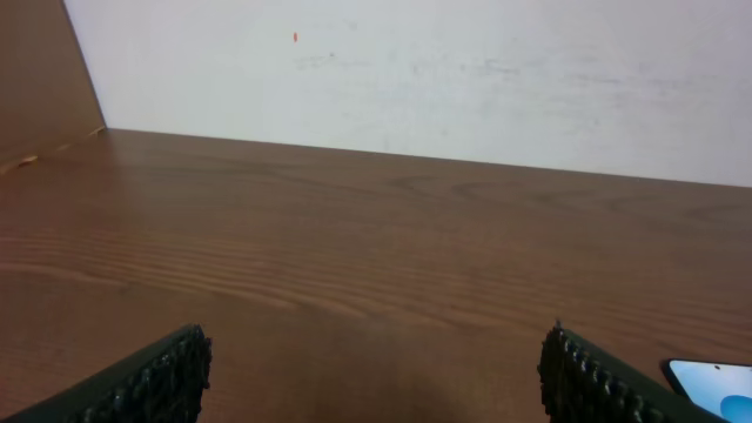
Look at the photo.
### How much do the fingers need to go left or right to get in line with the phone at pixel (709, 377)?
Right 24.0 cm

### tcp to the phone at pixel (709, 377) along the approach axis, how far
Roughly 12.3 cm

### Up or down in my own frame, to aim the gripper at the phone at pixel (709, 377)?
Down

